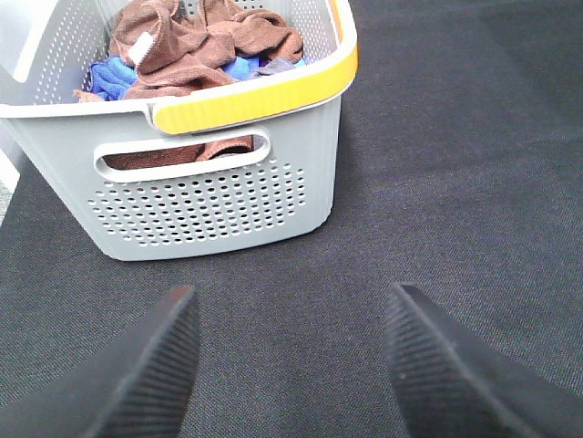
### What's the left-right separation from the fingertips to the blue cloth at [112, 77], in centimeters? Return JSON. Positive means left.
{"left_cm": 18.2}

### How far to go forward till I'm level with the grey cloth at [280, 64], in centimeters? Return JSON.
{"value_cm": 43.7}

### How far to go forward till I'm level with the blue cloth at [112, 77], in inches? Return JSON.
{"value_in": 15.6}

